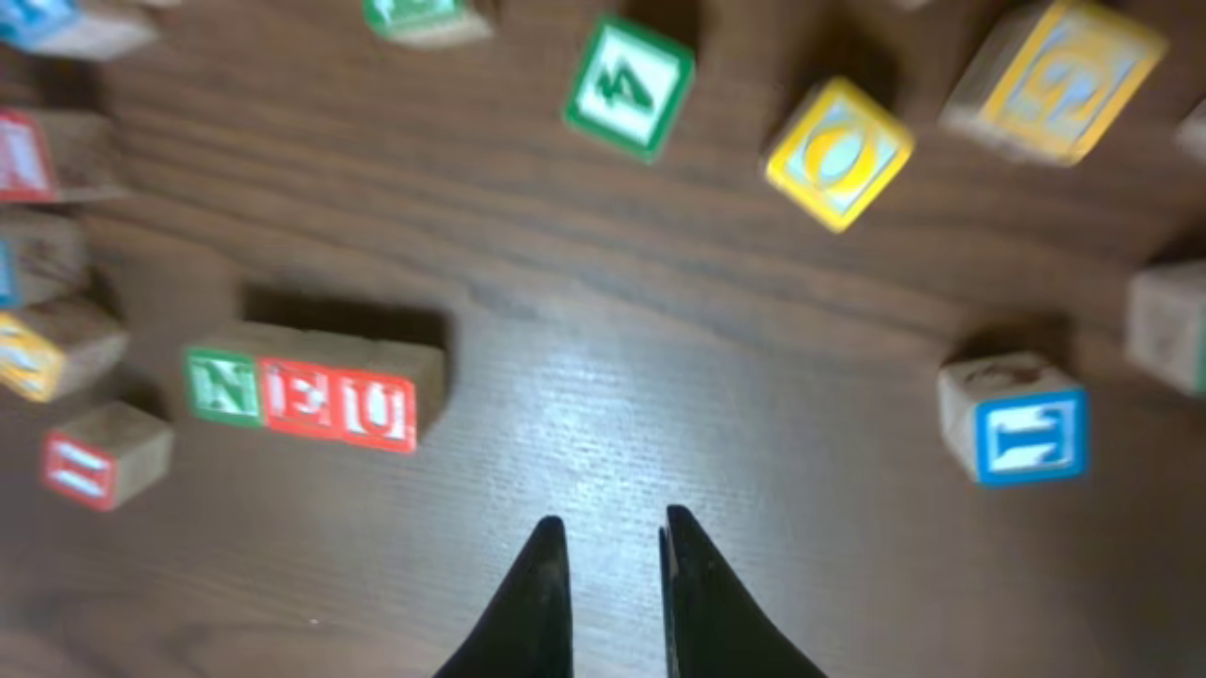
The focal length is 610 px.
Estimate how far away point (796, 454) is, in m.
0.234
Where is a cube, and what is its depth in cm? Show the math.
Location: (1010, 402)
Edge pixels: (1007, 354), (1023, 483)
Apparent size = √((1023 − 1007)² + (483 − 354)²) = 130 px
Physical size ≈ 4.3 cm
Depth = focal length × physical size / apparent size = 610 × 4.3 / 130 = 20.2 cm
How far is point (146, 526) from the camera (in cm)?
30.2
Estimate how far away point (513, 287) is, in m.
0.229
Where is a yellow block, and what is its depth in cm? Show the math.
Location: (839, 157)
Edge pixels: (797, 122), (881, 189)
Apparent size = √((881 − 797)² + (189 − 122)²) = 107 px
Physical size ≈ 3.0 cm
Depth = focal length × physical size / apparent size = 610 × 3.0 / 107 = 17.1 cm
